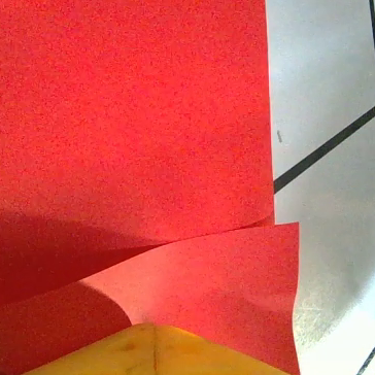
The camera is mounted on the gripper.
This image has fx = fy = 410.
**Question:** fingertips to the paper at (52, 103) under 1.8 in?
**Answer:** no

